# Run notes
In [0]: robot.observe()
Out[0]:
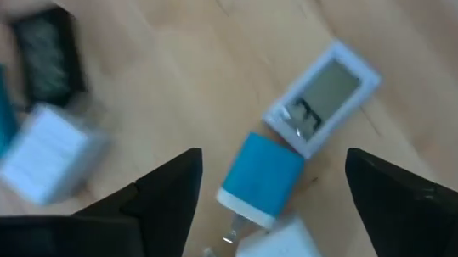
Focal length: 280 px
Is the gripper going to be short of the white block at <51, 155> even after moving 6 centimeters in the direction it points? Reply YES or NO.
NO
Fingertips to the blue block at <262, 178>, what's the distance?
roughly 2.8 centimeters
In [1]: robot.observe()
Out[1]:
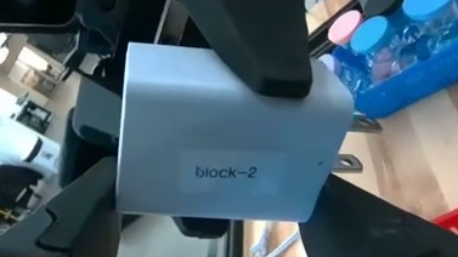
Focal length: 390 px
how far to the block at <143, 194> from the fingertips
roughly 3.0 centimeters
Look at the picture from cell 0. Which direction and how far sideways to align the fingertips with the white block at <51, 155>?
12.2 centimeters left
